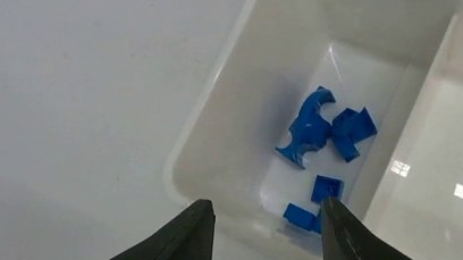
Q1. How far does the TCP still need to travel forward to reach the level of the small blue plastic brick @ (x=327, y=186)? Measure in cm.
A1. 7.5

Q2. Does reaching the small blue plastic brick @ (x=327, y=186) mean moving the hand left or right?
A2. right

